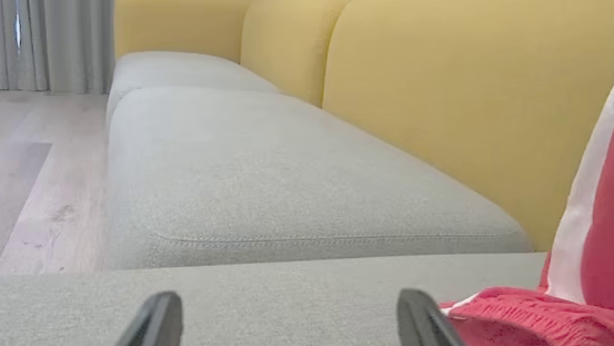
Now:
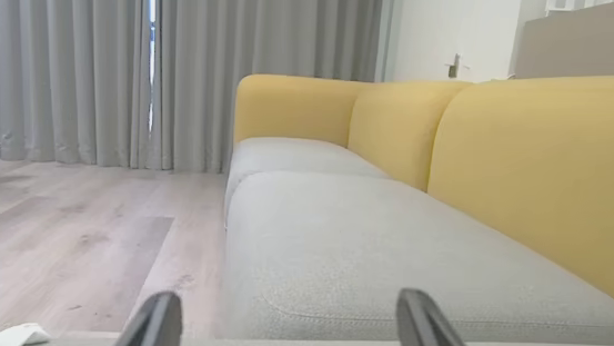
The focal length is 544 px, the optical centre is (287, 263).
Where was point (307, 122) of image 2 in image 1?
[194, 36]
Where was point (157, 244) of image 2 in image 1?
[32, 173]
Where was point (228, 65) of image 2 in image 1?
out of view
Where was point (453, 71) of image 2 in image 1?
out of view
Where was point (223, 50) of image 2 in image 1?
out of view
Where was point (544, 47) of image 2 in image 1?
out of view
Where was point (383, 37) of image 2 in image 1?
out of view
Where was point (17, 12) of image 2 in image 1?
out of view
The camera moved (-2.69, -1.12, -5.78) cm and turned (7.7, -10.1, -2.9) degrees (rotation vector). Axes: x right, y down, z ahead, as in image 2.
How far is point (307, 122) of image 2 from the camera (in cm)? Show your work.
Same point in image 1: (194, 36)
Lens distortion: small
Without the rotation = (194, 36) rotated by (-7.7, 10.1, 2.9) degrees = (302, 118)
Parallax in x = 302 - 307 = -5 px, too small to triangulate
Depth: about 284.2 cm
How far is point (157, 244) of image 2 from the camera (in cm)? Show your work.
Same point in image 1: (32, 173)
Lens distortion: small
Without the rotation = (32, 173) rotated by (-7.7, 10.1, 2.9) degrees = (146, 241)
Parallax in x = 146 - 157 = -11 px
Pixels from centre = 146 - 287 = -141 px
Depth = (focal length * move right - pixels from centre * move ahead) / parallax = (544 * (-2.69) - (-141) * (-5.78)) / (-11) = (-1463.36 - 814.98) / (-11) = -2278.34 / (-11) = 207.1 cm
